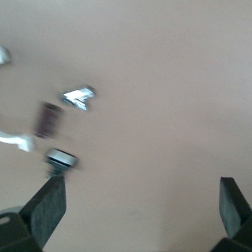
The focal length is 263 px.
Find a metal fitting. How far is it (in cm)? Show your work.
Location: (79, 96)
Edges: (74, 106), (81, 87)
Apparent span = √((81 - 74)² + (106 - 87)²) = 20 px
True span ≈ 3.8 cm
Depth = focal length · true span / apparent span = 263 · 3.8 / 20 = 50.0 cm
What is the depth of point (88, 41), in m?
0.478
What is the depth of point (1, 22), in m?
0.476
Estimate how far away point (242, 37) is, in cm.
47.2
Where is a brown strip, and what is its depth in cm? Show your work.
Location: (49, 120)
Edges: (42, 138), (53, 105)
Apparent span = √((53 - 42)² + (138 - 105)²) = 35 px
True span ≈ 6.5 cm
Depth = focal length · true span / apparent span = 263 · 6.5 / 35 = 48.8 cm
